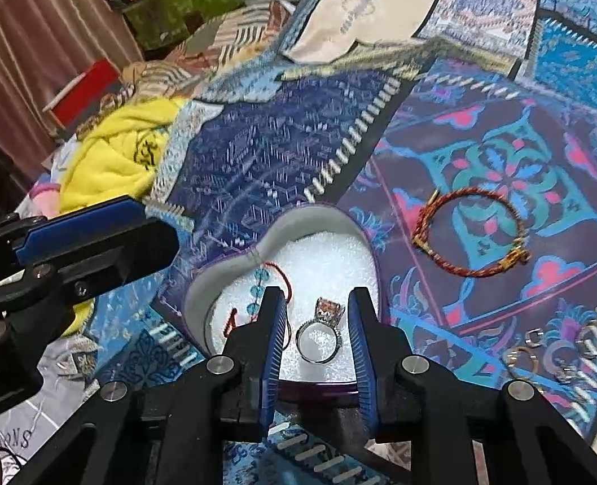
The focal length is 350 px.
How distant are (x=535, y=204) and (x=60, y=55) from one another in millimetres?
1918

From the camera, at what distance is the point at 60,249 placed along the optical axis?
9.2cm

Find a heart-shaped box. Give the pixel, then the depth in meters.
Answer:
[232, 274], 0.181 meters

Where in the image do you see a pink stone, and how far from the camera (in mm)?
(319, 337), 150 mm

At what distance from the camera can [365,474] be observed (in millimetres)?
133

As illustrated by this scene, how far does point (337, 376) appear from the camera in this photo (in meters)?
0.135

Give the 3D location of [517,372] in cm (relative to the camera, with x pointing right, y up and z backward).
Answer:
(11.0, -6.9, -14.4)

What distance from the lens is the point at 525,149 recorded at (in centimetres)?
18.5

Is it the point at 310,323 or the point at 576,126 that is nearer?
the point at 310,323

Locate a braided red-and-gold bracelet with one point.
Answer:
(472, 235)

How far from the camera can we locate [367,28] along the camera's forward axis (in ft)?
1.448

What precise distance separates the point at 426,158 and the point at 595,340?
15.7 centimetres

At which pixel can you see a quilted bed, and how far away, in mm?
(575, 155), 173 mm

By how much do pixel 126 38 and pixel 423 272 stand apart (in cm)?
185.4

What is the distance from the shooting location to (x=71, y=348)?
377 millimetres

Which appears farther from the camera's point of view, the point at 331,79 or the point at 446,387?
the point at 331,79

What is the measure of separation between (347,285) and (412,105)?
157 mm

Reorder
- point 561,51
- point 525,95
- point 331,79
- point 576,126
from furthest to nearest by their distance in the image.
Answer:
point 561,51, point 331,79, point 525,95, point 576,126

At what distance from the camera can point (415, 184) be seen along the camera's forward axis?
204mm

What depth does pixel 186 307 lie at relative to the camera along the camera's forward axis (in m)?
0.168

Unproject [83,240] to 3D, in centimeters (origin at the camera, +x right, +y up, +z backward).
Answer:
(-6.9, -0.1, -9.6)
